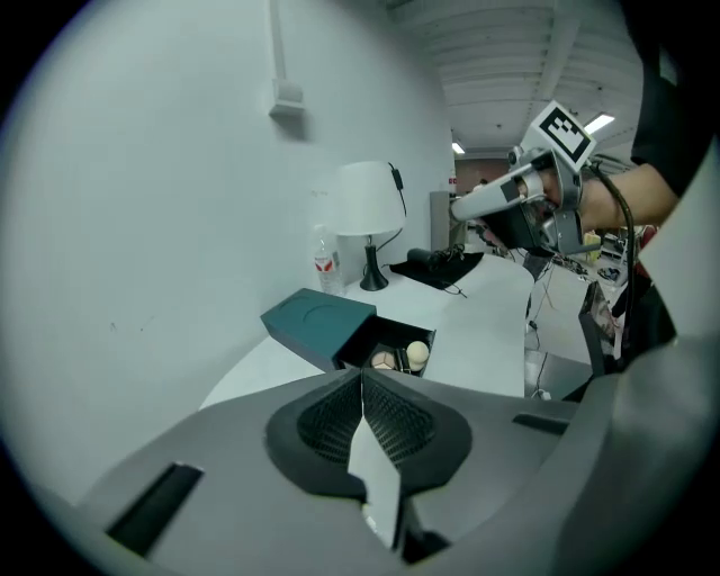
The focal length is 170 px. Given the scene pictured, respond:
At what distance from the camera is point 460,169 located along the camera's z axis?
3721mm

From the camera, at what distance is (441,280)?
520 mm

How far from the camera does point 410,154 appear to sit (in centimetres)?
77.1

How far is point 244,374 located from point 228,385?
0.146ft

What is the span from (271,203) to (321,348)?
0.348 meters

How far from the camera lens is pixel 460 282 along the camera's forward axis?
50.7 cm

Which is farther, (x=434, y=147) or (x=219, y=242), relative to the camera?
(x=434, y=147)

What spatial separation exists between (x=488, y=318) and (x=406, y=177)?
0.794 metres

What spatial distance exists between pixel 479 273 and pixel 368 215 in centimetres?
46.0

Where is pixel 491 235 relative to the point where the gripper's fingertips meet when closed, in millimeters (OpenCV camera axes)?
(165, -123, 76)

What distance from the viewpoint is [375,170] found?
0.349 metres

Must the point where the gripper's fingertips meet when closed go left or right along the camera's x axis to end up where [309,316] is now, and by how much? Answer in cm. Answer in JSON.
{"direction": "left", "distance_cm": 11.5}

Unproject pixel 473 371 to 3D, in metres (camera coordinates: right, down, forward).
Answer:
(0.203, 0.150, 0.252)

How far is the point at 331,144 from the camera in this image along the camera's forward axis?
426 mm

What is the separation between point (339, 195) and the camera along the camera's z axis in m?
0.392

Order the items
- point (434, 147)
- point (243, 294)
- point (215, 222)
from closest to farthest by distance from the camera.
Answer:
point (215, 222) < point (243, 294) < point (434, 147)

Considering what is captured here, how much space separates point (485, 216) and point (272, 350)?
1.582 ft

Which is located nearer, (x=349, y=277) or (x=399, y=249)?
(x=349, y=277)

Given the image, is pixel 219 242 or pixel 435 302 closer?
pixel 219 242

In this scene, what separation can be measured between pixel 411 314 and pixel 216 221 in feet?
1.622

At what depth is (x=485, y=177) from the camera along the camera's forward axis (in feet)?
11.344

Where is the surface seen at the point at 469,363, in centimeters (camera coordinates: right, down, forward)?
(20.4, 14.1, 26.6)

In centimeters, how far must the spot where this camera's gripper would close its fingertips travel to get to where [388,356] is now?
18.8

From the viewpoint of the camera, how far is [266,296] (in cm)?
39.6

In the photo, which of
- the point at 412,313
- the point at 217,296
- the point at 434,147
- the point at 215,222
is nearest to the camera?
the point at 215,222

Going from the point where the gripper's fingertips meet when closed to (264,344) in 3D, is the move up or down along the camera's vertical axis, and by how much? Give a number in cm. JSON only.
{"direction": "down", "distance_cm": 9.3}

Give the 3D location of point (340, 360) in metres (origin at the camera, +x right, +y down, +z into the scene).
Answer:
(-0.032, 0.123, 0.272)
